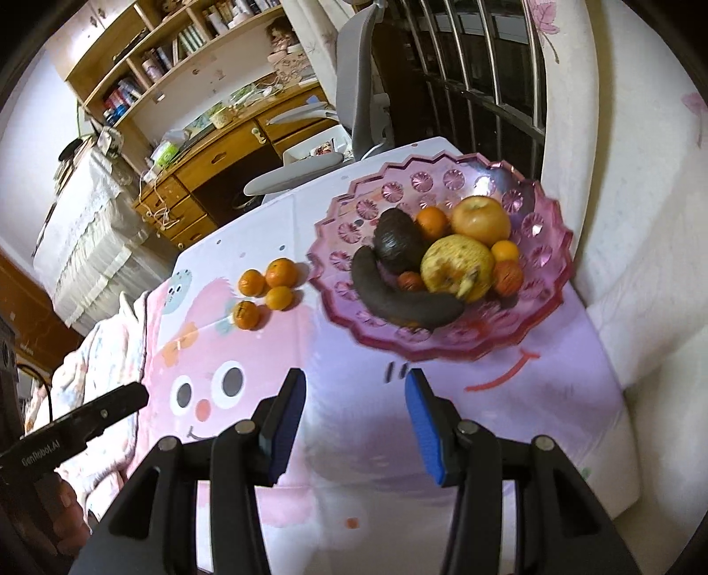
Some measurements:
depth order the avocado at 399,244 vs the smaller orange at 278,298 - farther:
The smaller orange
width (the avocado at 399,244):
5.4 cm
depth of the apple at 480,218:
24.1 cm
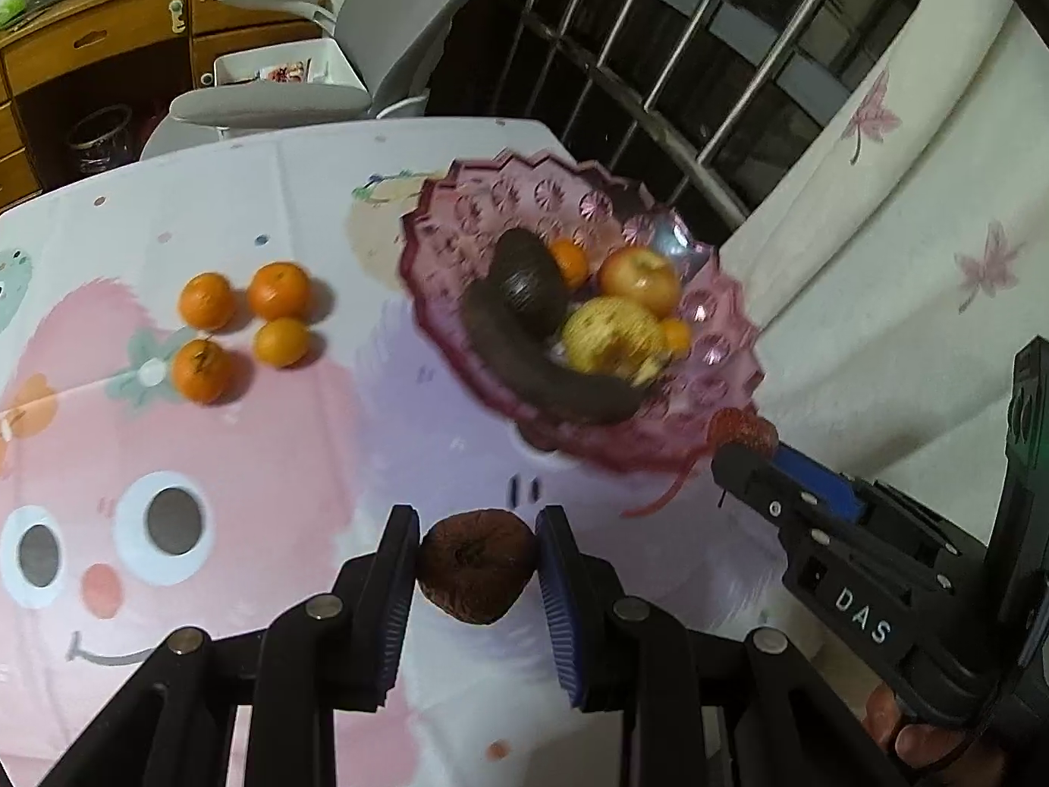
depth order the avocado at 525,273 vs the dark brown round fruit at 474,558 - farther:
The avocado
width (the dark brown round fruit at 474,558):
2.8 cm
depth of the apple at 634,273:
31.9 cm
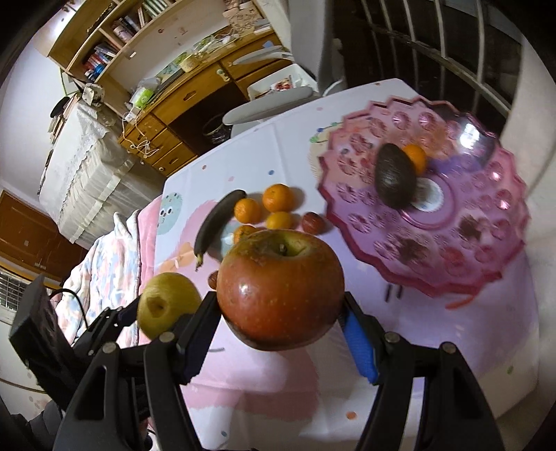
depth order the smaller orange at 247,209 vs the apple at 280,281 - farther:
The smaller orange
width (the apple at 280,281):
6.1 cm
